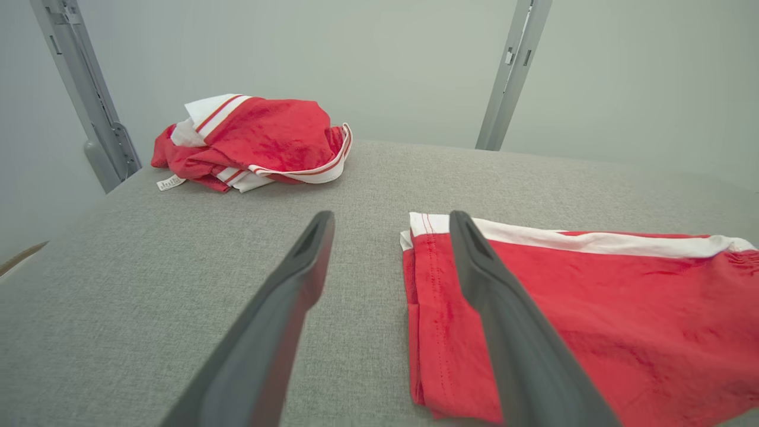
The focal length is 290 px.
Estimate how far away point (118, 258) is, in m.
0.239
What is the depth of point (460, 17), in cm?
62.9
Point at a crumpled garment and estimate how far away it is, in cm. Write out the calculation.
Location: (255, 143)
Endpoints: (248, 190), (256, 96)
Span in pixels = √((256 − 248)² + (190 − 96)²) = 94 px
True span ≈ 10.3 cm
Depth = focal length × true span / span in pixels = 290 × 10.3 / 94 = 31.8 cm
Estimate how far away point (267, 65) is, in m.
0.677
